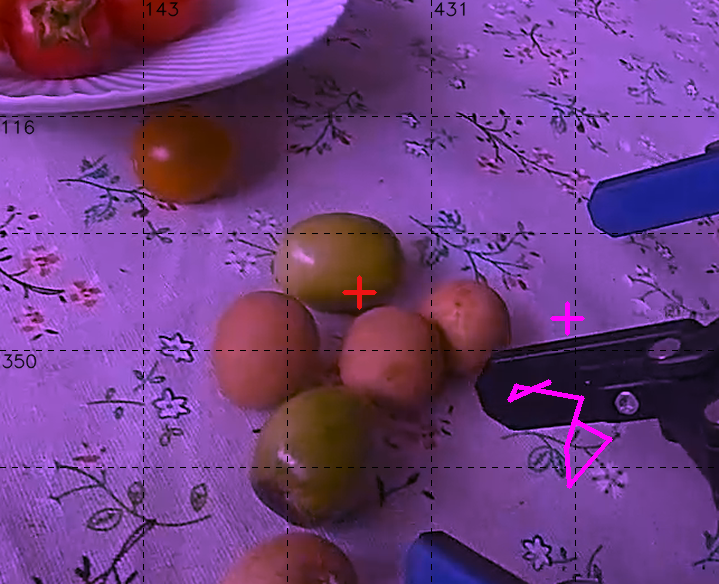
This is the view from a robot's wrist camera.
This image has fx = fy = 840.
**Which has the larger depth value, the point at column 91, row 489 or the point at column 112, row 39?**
The point at column 112, row 39

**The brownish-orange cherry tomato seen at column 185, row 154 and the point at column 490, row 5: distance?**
0.245 m

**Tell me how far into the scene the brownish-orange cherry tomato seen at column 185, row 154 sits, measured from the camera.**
0.224 m

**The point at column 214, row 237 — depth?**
0.228 m

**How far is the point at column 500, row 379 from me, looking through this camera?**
0.173 m

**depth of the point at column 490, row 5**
0.408 m

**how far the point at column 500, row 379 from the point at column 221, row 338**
0.061 m

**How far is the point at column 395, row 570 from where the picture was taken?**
0.169 m

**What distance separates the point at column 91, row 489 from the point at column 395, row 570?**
0.066 m

